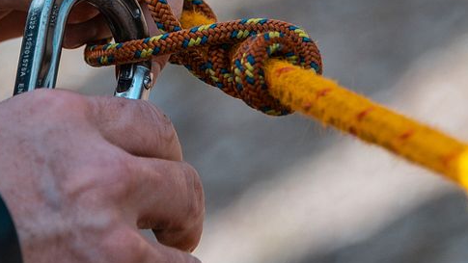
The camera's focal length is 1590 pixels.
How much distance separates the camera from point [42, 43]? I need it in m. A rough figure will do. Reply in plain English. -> Seen from the camera, point [42, 43] lies at a depth of 0.48 meters.
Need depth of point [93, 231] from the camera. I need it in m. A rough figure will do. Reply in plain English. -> From the lens, point [93, 231] is about 0.44 meters away.
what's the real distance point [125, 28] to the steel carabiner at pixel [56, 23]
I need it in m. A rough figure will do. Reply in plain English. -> In the real scene, point [125, 28] and the steel carabiner at pixel [56, 23] are separated by 0.04 meters, point to point.
